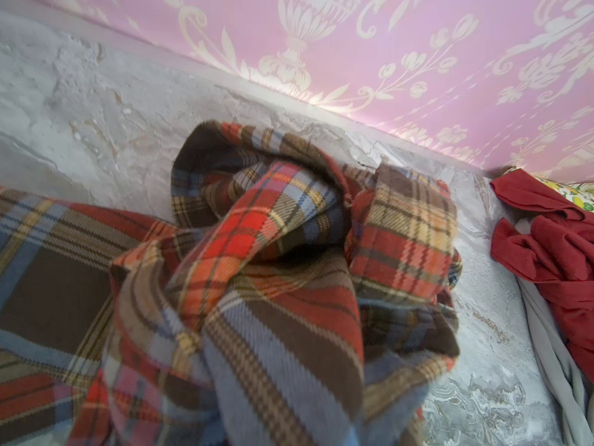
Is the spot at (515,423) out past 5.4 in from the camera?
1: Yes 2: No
1
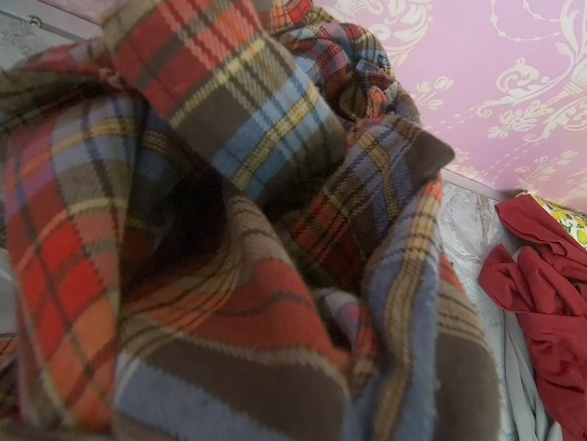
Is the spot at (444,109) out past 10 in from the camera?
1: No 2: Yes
2
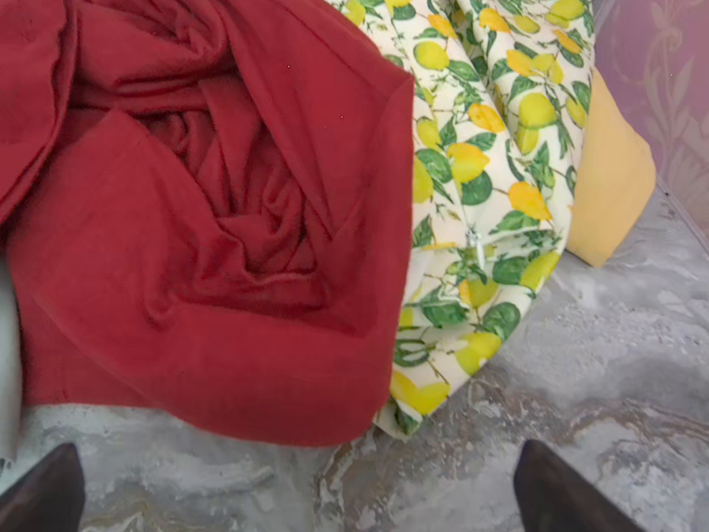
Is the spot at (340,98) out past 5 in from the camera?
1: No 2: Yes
2
